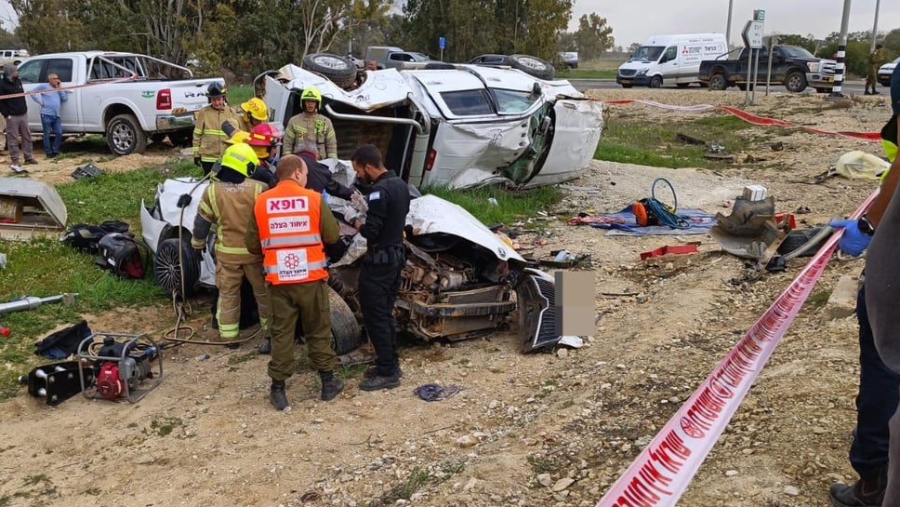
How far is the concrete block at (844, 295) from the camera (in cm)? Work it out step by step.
Endpoints: (845, 275), (838, 318)
Actual size ≈ 28.5 cm
Size in the image = √((845 − 838)² + (318 − 275)²) = 44 px
Focal length ≈ 710 px
Depth = focal length × actual size / size in the image = 710 × 28.5 / 44 = 459.9 cm
